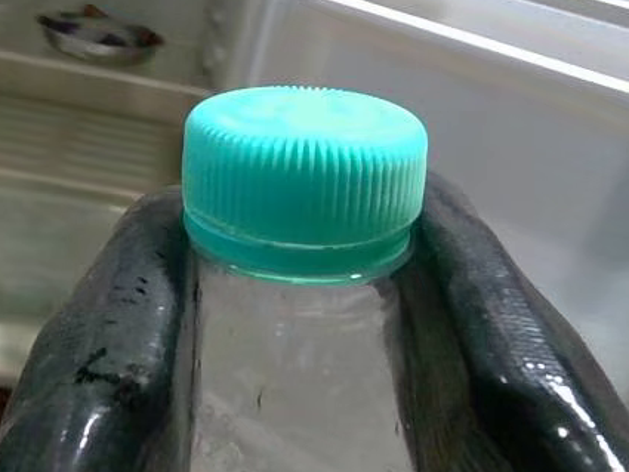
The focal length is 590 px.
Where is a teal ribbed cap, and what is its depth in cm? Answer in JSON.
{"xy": [305, 170], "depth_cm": 6.5}
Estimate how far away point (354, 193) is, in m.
0.066
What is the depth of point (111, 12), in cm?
92.2
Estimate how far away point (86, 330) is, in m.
0.060
